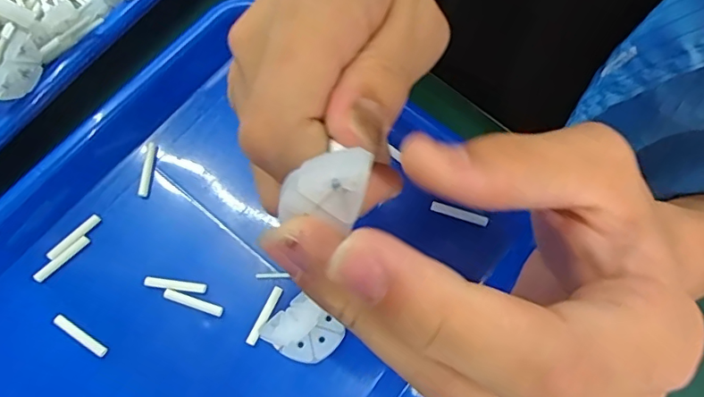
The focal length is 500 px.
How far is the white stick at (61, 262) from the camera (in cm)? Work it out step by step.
Opposite edges: (35, 281), (88, 237)
True span ≈ 3.9 cm
Span in pixels = √((88 − 35)² + (281 − 237)²) = 69 px
Distance from the camera = focal length × true span / span in pixels = 500 × 3.9 / 69 = 28.3 cm
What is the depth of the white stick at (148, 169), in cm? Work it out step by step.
Opposite edges: (153, 142), (141, 197)
True span ≈ 3.4 cm
Span in pixels = √((153 − 141)² + (197 − 142)²) = 56 px
Distance from the camera = focal length × true span / span in pixels = 500 × 3.4 / 56 = 30.4 cm
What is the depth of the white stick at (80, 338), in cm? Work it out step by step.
Opposite edges: (54, 317), (105, 354)
True span ≈ 3.4 cm
Span in pixels = √((105 − 54)² + (354 − 317)²) = 63 px
Distance from the camera = focal length × true span / span in pixels = 500 × 3.4 / 63 = 27.0 cm
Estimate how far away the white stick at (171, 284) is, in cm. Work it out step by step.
Opposite edges: (144, 281), (206, 289)
True span ≈ 3.5 cm
Span in pixels = √((206 − 144)² + (289 − 281)²) = 63 px
Distance from the camera = focal length × true span / span in pixels = 500 × 3.5 / 63 = 27.8 cm
